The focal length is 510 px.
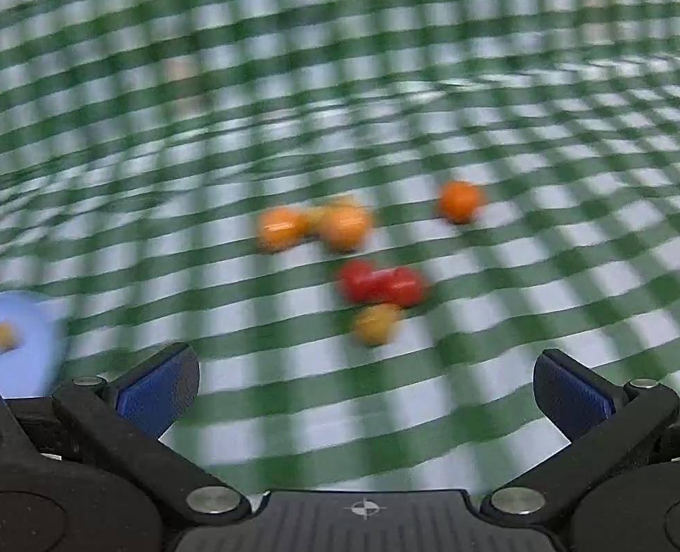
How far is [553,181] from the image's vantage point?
1.478 ft

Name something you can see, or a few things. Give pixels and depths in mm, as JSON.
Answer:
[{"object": "red tomatoes", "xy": [381, 284], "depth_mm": 369}, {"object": "plate", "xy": [25, 318], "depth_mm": 394}]

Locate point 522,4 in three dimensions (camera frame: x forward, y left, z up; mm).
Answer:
(607, -249, 369)

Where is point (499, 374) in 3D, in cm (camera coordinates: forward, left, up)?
(30.7, -9.8, -6.2)

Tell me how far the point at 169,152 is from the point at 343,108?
0.221 metres

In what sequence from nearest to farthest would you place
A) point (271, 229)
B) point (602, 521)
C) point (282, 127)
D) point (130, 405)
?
point (602, 521), point (130, 405), point (271, 229), point (282, 127)

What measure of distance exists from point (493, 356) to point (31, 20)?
26.96 inches

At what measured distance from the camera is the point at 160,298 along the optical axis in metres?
0.421

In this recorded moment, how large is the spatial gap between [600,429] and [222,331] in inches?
13.10

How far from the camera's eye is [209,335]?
0.378 metres

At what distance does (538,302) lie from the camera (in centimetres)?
34.8

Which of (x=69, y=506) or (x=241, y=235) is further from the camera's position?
(x=241, y=235)

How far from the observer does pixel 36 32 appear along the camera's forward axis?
0.553 meters

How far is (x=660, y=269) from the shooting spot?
0.342m

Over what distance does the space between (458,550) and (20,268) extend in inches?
20.90

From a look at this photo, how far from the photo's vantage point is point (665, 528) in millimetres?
47

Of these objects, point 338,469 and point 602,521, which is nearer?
point 602,521

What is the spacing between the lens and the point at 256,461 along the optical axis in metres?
0.290
